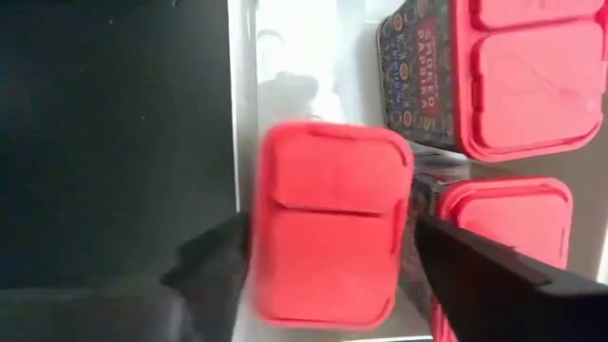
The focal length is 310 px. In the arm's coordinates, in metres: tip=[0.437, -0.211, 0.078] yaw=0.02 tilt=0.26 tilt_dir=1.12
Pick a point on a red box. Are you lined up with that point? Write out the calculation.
Red box: at (327, 223)
Spot straight below the gripper: (333, 225)
Error right in the image: about -0.005 m
Error up in the image: about 0.005 m
Image right, in the arm's axes = (cos(yaw), sin(yaw)) = (cos(0.02), sin(0.02)) = (1.000, 0.020)
Image up, in the arm's axes = (-sin(yaw), cos(yaw)) = (-0.020, 1.000)
Move = error right * image right + error up * image up = -0.005 * (1.000, 0.020) + 0.005 * (-0.020, 1.000) = (-0.005, 0.005) m
New position = tip + move = (0.437, -0.211) + (-0.005, 0.005) = (0.432, -0.206) m
Distance to move = sqrt((-0.005)^2 + 0.005^2) = 0.007 m
Lined up (within 0.02 m)? 0.007 < 0.02, so yes
